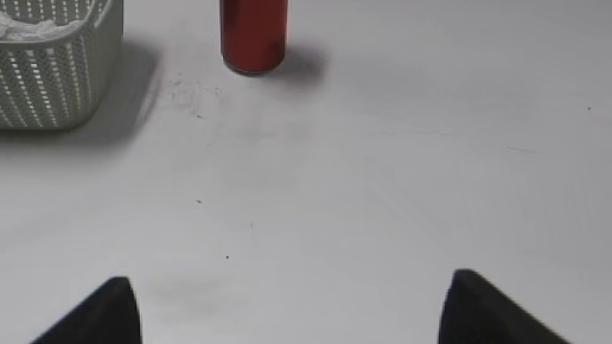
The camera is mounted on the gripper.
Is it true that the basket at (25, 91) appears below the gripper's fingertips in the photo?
no
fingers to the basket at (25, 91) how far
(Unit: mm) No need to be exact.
327 millimetres
